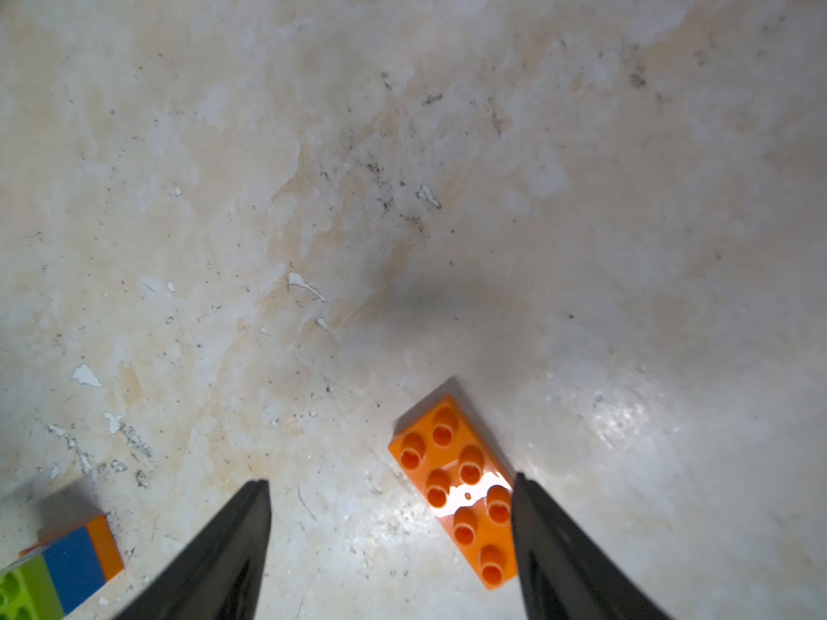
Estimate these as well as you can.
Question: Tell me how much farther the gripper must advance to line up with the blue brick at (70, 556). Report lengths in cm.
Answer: around 4.0cm

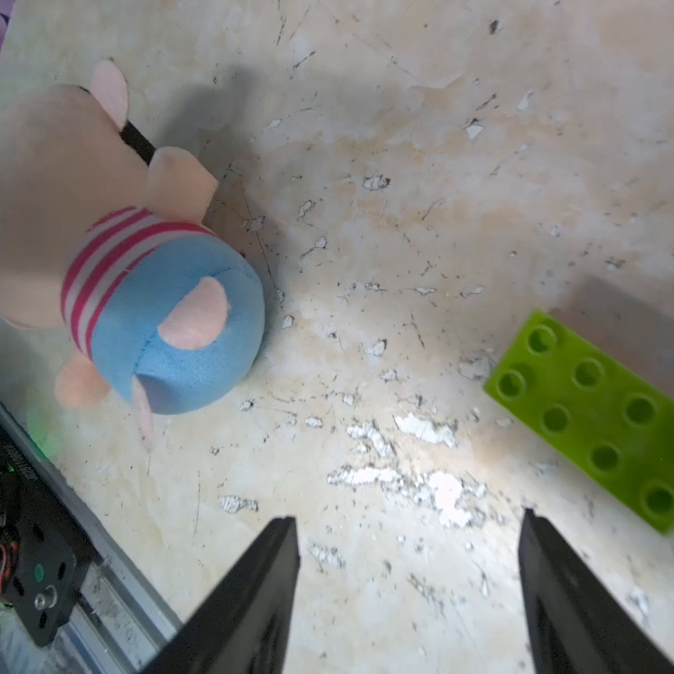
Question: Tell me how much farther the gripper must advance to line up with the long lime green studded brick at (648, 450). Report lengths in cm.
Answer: around 2.0cm

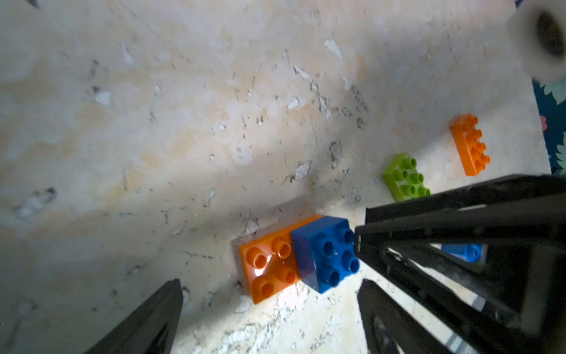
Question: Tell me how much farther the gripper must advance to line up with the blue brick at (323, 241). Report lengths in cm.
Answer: around 1.9cm

